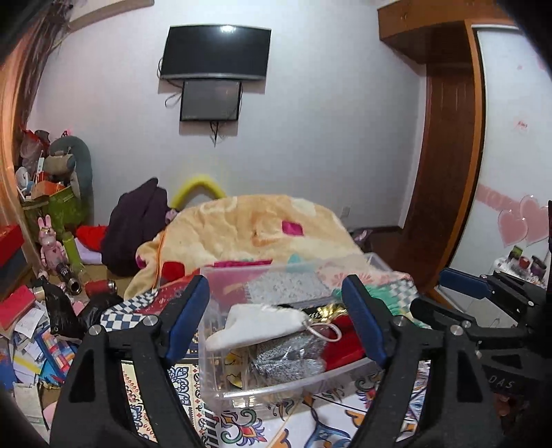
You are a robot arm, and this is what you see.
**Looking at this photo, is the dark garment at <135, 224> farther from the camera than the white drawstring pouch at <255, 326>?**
yes

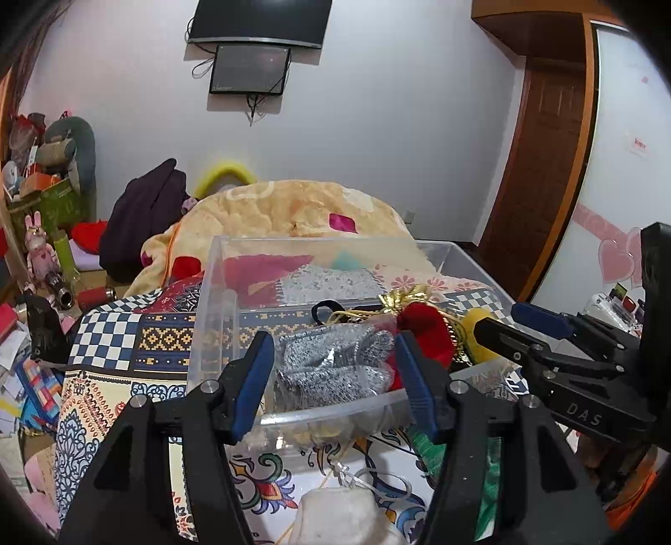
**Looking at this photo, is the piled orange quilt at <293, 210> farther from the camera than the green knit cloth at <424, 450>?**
yes

